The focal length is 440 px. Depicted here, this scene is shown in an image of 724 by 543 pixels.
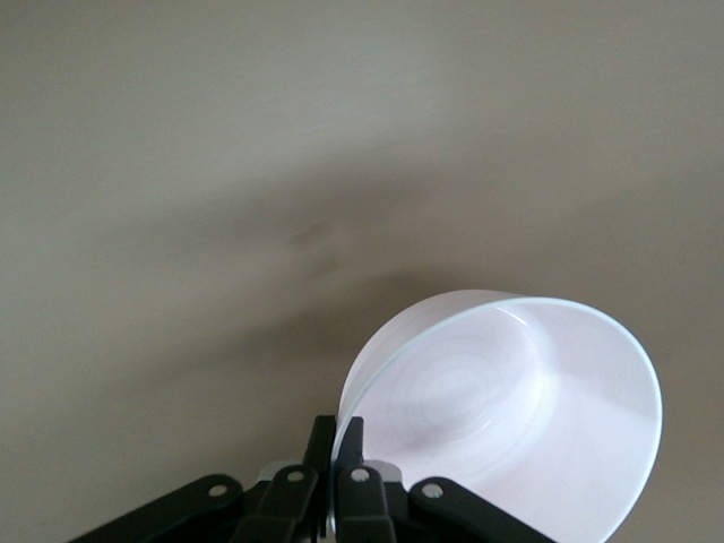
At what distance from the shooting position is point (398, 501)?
0.113 metres

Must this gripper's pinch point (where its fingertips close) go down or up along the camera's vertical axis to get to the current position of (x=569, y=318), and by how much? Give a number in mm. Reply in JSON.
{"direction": "up", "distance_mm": 46}

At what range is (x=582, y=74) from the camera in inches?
9.49

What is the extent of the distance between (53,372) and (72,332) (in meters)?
0.029

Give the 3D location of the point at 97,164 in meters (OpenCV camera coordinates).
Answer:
(-0.143, -0.060, 0.232)

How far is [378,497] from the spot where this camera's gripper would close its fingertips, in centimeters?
5.8

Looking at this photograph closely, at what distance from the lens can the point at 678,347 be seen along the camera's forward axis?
0.290m

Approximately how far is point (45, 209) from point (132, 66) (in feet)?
0.297

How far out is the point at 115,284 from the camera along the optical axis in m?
0.248

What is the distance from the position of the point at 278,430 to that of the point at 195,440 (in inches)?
2.08

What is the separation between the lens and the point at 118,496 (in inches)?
11.08

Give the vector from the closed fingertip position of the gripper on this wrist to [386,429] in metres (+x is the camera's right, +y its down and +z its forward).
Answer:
(0.020, 0.008, 0.036)

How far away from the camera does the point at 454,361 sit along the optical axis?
200 millimetres

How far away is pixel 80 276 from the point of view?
245mm

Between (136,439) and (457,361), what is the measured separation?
209 mm

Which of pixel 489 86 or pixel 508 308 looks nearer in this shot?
pixel 508 308

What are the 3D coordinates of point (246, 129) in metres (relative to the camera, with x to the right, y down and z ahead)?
(-0.064, -0.079, 0.234)

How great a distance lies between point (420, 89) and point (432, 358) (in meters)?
0.143

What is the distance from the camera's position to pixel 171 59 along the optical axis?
222 mm

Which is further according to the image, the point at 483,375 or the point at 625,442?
the point at 483,375

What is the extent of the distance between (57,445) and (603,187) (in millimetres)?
368

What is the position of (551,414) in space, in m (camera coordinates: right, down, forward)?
(0.084, 0.063, 0.197)

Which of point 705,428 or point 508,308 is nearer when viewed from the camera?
point 508,308

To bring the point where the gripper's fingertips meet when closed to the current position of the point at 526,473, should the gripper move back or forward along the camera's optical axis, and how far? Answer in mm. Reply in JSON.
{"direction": "forward", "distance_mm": 30}

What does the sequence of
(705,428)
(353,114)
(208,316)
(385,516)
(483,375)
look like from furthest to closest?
(705,428), (208,316), (353,114), (483,375), (385,516)

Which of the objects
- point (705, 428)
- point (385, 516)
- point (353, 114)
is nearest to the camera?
point (385, 516)

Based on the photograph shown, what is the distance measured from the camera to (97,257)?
243mm
